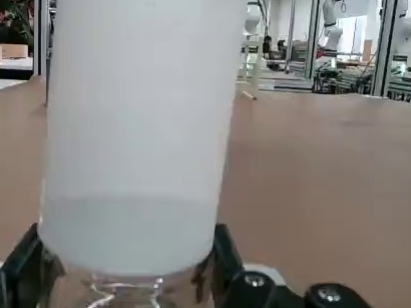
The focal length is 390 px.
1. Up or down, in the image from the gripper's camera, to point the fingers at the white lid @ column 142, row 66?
Up
